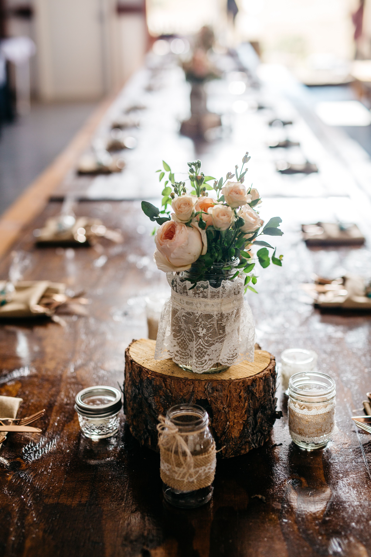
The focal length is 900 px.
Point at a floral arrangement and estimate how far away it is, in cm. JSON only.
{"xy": [212, 227], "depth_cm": 130.4}
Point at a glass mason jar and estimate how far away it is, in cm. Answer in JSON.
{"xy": [215, 283], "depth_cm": 134.6}
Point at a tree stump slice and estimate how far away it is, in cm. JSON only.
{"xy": [213, 392], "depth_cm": 138.0}
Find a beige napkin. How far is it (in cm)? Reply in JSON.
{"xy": [77, 232], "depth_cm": 240.4}
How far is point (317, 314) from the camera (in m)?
1.892
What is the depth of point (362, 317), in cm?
187.9
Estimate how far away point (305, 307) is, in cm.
193.3
